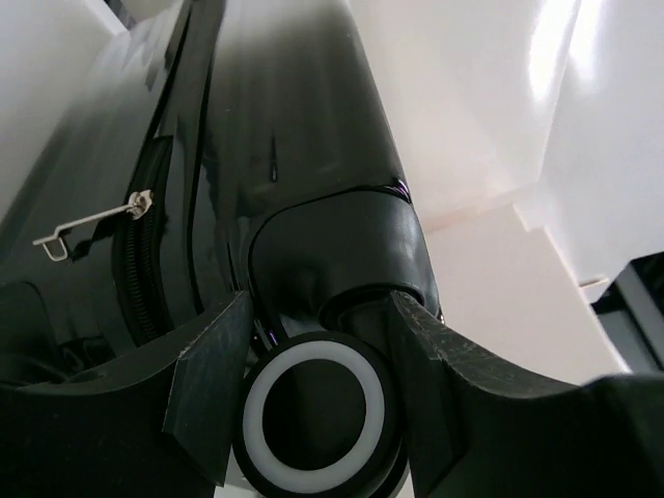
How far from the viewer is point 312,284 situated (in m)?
0.16

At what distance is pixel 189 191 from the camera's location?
0.22 m

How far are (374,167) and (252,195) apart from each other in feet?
0.20

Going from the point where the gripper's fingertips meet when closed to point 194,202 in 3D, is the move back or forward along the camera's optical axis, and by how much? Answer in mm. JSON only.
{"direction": "forward", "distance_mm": 70}

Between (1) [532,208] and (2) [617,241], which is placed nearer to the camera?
(1) [532,208]

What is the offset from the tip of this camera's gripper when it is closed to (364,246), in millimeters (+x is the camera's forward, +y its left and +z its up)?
(14, -18, 20)

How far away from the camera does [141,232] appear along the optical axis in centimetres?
22.7

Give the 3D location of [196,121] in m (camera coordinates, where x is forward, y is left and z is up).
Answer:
(0.238, 0.081, 0.078)

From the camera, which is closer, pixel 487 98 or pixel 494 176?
pixel 487 98

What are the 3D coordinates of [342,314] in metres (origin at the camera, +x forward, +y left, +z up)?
(0.158, -0.003, -0.023)

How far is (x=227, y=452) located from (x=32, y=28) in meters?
0.35

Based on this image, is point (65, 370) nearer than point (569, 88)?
Yes

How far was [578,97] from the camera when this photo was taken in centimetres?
70.2

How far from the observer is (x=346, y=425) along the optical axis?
118mm

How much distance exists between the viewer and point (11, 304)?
23.6 cm

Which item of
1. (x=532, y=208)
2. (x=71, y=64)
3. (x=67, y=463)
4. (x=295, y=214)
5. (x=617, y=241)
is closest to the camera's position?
(x=67, y=463)

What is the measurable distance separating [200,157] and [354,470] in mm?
184

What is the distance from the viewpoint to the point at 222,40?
0.27m

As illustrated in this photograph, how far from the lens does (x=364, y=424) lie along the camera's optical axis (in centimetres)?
11.6

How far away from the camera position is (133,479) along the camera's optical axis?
6.8 cm

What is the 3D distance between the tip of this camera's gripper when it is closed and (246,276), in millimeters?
43

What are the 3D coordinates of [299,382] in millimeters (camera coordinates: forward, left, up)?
(126, 11, -39)

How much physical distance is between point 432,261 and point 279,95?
2.404 ft

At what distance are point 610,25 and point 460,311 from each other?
0.54 meters

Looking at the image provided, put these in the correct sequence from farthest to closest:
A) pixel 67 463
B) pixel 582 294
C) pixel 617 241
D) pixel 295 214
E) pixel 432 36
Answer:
pixel 617 241
pixel 582 294
pixel 432 36
pixel 295 214
pixel 67 463

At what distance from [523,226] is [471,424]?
35.30 inches

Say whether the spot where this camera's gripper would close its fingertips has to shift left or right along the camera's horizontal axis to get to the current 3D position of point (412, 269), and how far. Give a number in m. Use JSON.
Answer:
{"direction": "right", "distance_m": 0.036}
